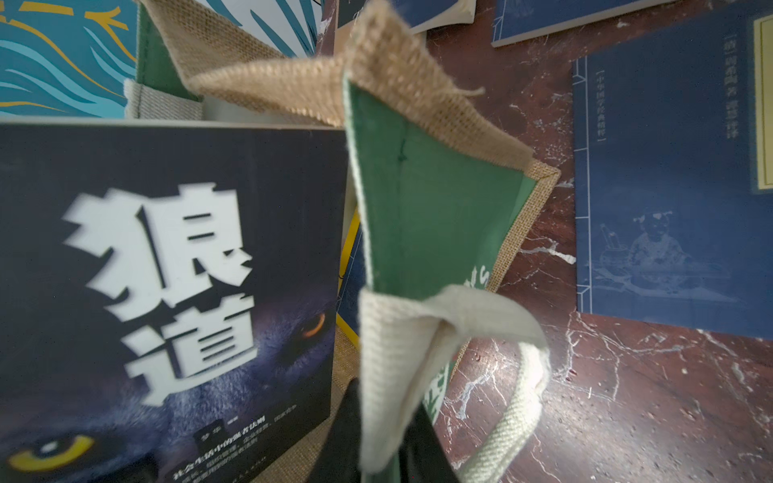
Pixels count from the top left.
<question>After rotating the image 180 degrees, does the navy book at pixel (674, 135) appear to the left of the dark portrait book at pixel (170, 242)?</question>
<answer>yes</answer>
<question>Adding atmospheric haze in post, where far objects fade toward gray, which of the navy book at pixel (674, 135) or the dark portrait book at pixel (170, 242) would keep more of its original color?</question>
<answer>the dark portrait book</answer>
<question>After a left-right flip of the picture, where would the dark portrait book at pixel (170, 242) sit relative to the navy book at pixel (674, 135): left or right?</question>
<answer>right</answer>
<question>For a time-of-flight sensor at the lens, would the dark portrait book at pixel (170, 242) or the navy book at pixel (674, 135) return its echo earlier? Answer the dark portrait book at pixel (170, 242) or the navy book at pixel (674, 135).</question>
<answer>the dark portrait book</answer>
